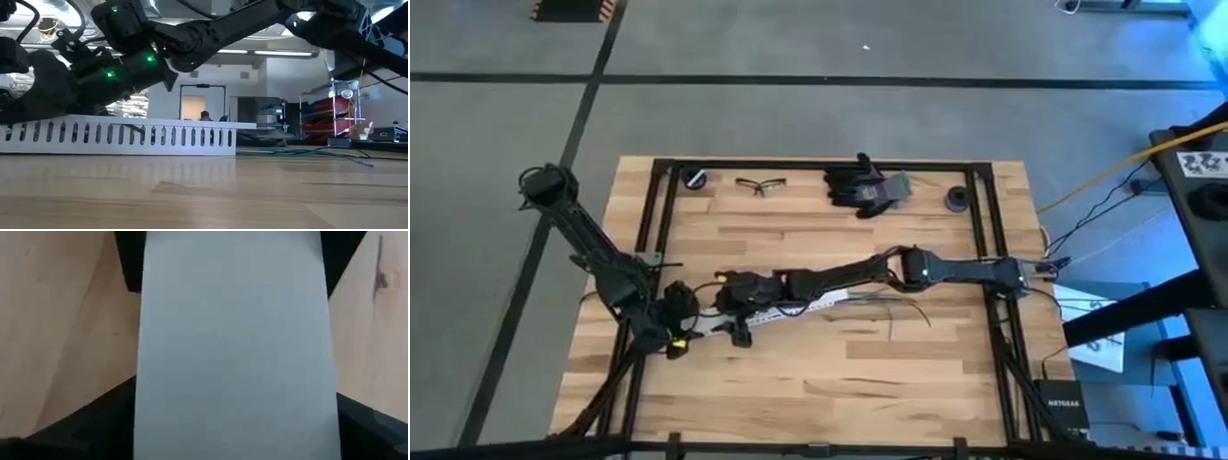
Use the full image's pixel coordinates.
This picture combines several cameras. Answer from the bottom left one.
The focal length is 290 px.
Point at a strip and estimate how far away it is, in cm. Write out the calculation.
Pixel: (232, 349)
Edge pixels: (140, 331), (329, 331)
Span in pixels = 329 − 140 = 189 px
True span ≈ 4.8 cm
Distance = focal length × true span / span in pixels = 290 × 4.8 / 189 = 7.4 cm
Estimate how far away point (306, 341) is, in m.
0.073
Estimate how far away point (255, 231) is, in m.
0.080
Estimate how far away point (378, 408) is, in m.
0.134
